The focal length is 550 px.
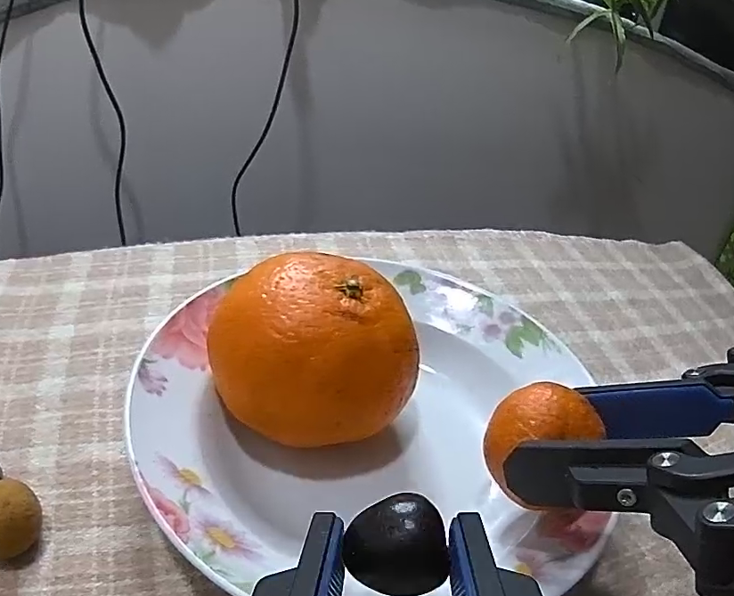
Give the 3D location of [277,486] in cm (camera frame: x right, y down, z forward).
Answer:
(-3.1, 6.4, 17.7)

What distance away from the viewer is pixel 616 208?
25.67 inches

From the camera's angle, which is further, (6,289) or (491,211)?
(491,211)

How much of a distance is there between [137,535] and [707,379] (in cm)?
19.4

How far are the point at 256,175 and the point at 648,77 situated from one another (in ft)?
1.474

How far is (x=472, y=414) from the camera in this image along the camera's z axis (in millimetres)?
221

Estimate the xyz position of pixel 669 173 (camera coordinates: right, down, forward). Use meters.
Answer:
(0.395, -0.181, 0.639)

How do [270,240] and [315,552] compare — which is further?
[270,240]

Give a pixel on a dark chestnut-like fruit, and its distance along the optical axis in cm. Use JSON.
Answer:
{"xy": [396, 543], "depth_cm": 10.3}

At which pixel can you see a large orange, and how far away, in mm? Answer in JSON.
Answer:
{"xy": [314, 350], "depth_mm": 163}

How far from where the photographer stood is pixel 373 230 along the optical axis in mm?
569

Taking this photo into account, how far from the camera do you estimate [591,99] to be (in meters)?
0.545

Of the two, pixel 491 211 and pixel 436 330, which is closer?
pixel 436 330

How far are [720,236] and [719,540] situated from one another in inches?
33.37

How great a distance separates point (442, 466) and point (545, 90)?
0.462 meters

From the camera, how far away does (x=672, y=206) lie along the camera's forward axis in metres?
0.676

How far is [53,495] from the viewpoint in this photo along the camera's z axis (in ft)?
0.534

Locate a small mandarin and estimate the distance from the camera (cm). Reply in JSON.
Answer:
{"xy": [537, 426], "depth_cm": 14.6}

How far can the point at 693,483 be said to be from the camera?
0.093 m

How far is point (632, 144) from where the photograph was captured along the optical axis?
0.597 meters

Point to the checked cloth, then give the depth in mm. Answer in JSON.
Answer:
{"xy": [52, 350], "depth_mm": 222}

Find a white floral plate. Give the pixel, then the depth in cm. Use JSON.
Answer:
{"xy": [470, 368], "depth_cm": 23.3}
